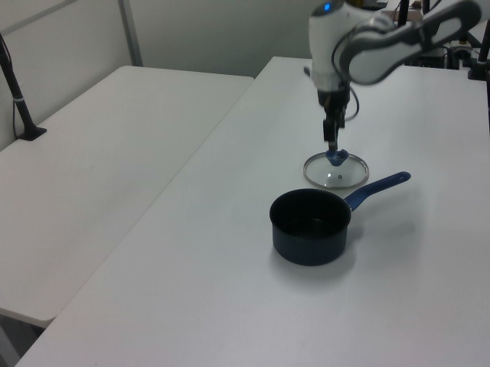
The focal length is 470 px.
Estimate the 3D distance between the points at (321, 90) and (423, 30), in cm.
28.6
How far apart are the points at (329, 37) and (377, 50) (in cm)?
12.7
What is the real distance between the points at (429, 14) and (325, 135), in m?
0.356
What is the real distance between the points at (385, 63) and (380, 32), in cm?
7.1
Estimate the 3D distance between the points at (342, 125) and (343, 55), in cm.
32.0
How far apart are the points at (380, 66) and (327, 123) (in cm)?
22.3
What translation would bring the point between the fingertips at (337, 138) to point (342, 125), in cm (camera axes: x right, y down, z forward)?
1.8, -3.6, 2.0
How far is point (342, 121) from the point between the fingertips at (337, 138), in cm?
4.9
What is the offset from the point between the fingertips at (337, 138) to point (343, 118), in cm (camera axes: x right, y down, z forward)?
1.7, -5.1, 0.4
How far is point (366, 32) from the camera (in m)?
0.909
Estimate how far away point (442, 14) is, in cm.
82.2
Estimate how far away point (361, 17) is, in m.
0.948
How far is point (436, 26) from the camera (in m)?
0.832
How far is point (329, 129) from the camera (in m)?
1.095
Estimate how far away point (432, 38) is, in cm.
84.6
